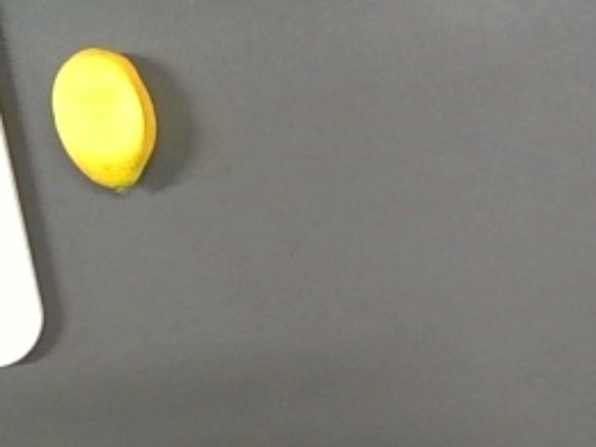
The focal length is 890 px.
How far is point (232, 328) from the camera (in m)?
0.584
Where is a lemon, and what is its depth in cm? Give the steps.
Position in the image: (104, 115)
Edges: (104, 49), (104, 186)
Size in pixels = 186 - 49 = 137 px
True size ≈ 8.2 cm
Depth = focal length * true size / size in pixels = 890 * 8.2 / 137 = 53.3 cm
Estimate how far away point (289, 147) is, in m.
0.565
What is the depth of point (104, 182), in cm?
53.8
